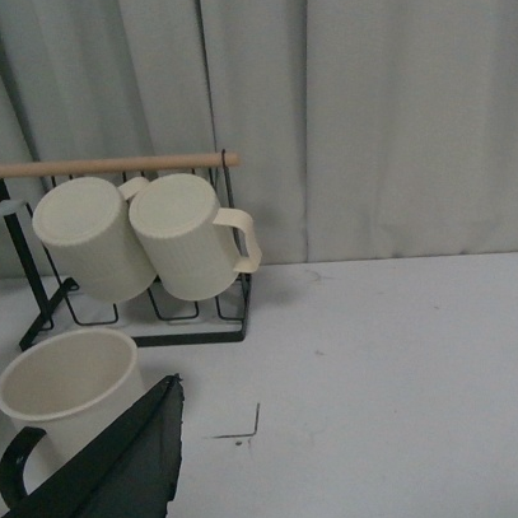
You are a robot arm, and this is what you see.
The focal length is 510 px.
Give the along-axis distance from the fingertip plane to the cup at (66, 379). Report lengths in mm. Tell me briefly.
=> Close to 229 mm.
Lateral offset, tool tip to the cup at (66, 379), in mm? Tell me briefly.
=> Something like 219 mm to the left.
Say whether I should move up or down, in my camera's view, to point at the cup at (66, 379). Tell me briefly.
=> Looks like down.
